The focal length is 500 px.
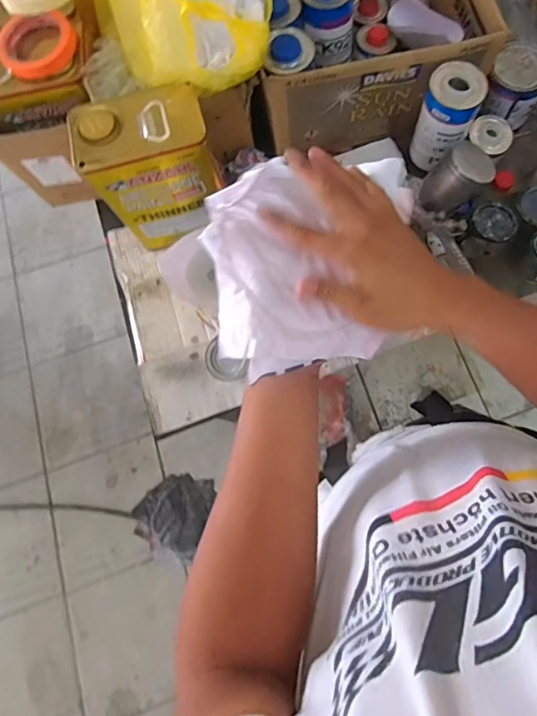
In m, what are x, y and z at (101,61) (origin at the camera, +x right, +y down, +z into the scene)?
(-0.227, -0.405, 0.630)

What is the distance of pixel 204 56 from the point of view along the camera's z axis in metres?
0.594

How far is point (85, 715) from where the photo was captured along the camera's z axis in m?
1.389

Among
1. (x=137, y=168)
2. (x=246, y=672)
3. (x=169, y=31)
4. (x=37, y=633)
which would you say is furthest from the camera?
(x=37, y=633)

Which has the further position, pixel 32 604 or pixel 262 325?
pixel 32 604

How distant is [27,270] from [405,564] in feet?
5.203

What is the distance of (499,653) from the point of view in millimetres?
245

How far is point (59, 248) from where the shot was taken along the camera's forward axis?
1.588 meters

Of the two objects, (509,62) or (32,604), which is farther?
(32,604)

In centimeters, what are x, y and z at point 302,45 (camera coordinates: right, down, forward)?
(4.8, -45.6, 64.5)

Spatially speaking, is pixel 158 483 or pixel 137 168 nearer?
pixel 137 168

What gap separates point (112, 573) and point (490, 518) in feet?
4.283

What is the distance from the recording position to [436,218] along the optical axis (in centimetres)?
71.5

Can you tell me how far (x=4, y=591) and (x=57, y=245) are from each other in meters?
0.935

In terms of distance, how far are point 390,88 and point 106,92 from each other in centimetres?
41.8

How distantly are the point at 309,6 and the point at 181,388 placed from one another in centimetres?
61.2

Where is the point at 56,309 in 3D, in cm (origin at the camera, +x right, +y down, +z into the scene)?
(-61.5, -16.2, 152.0)

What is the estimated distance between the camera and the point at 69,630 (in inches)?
56.08

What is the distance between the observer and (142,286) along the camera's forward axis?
817 millimetres

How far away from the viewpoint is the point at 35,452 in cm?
151.7

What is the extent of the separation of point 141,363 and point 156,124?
359 millimetres

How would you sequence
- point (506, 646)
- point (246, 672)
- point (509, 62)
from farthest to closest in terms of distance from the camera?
point (509, 62), point (246, 672), point (506, 646)

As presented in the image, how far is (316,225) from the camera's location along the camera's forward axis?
0.425 m
